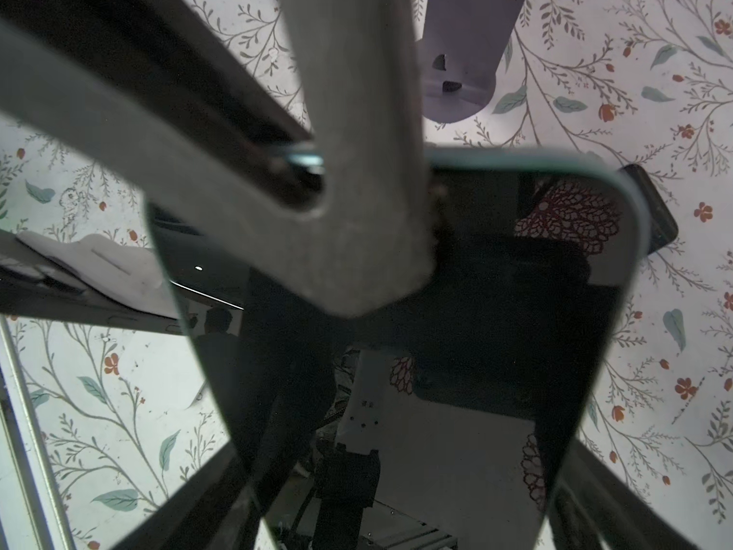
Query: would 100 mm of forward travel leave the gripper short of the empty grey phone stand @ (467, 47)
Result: yes
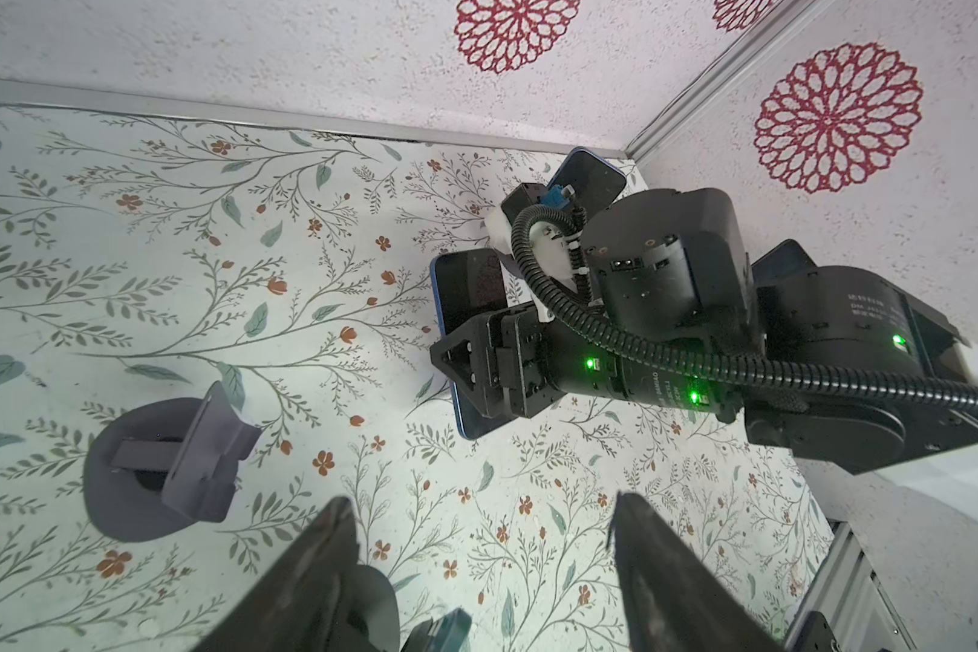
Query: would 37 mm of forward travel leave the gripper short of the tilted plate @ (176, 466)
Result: yes
